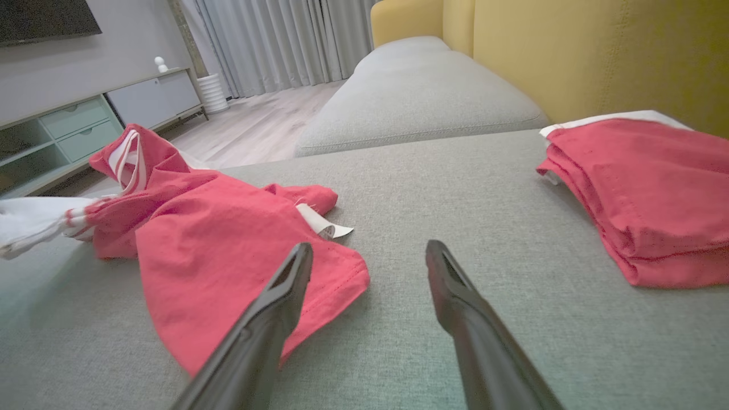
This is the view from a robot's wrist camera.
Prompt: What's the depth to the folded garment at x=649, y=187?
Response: Roughly 0.178 meters.

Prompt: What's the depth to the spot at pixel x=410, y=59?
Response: Roughly 1.109 meters.

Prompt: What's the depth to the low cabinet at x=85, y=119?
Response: Roughly 1.693 meters.

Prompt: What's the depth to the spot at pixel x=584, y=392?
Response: Roughly 0.127 meters.

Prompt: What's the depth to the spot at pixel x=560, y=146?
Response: Roughly 0.228 meters.

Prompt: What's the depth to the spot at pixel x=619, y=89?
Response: Roughly 0.437 meters.

